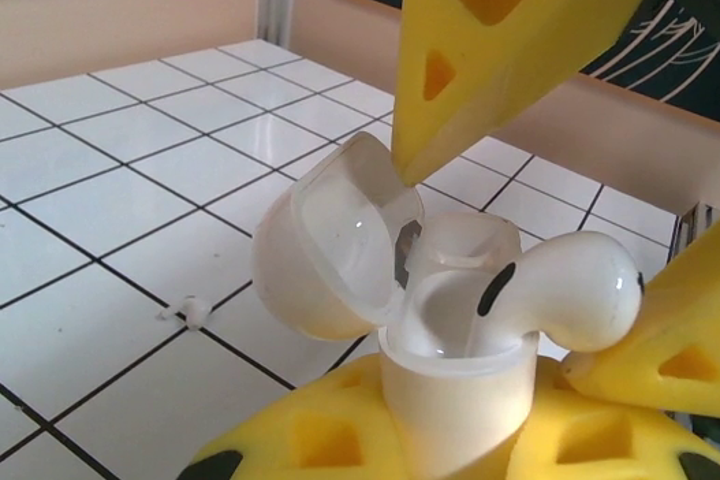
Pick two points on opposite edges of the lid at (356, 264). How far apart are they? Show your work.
True size ≈ 2.1 cm
Edge pixels: (292, 186), (393, 310)
Size in the image = √((393 - 292)² + (310 - 186)²) = 160 px
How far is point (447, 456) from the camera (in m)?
0.068
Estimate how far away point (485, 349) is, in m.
0.069
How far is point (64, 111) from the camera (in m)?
0.569
